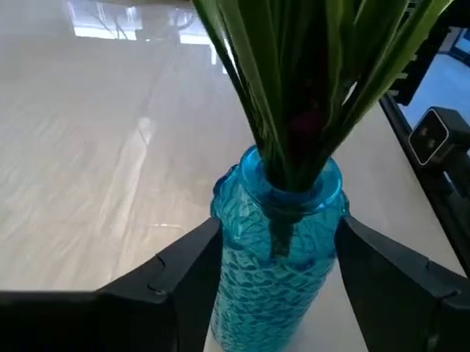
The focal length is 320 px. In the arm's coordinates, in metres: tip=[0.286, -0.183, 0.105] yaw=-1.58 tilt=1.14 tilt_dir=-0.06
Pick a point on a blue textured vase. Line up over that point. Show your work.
Blue textured vase: at (275, 269)
Going straight down, the gripper lands at: (271, 234)
Gap right in the image ≈ 0.003 m
Gap up in the image ≈ -0.008 m
Image right, in the arm's axes = (cos(yaw), sin(yaw)) = (cos(-1.58), sin(-1.58)) = (-0.009, -1.000)
Image up, in the arm's axes = (-sin(yaw), cos(yaw)) = (1.000, -0.009)
Move = gap right · image right + gap up · image up = 0.003 · (-0.009, -1.000) + (-0.008) · (1.000, -0.009) = (-0.008, -0.003) m
Target = tip + move = (0.286, -0.183) + (-0.008, -0.003) = (0.278, -0.186) m
Distance to move = √((-0.008)² + (-0.003)²) = 0.009 m
Lined up before the move (within 0.02 m)? 0.009 < 0.02, so yes
